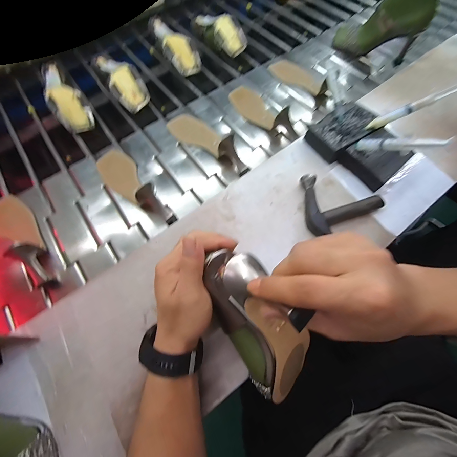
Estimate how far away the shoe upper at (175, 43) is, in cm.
63.4
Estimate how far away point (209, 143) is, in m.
0.47
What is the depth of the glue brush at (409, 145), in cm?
33.2
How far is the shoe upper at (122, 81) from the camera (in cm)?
58.0
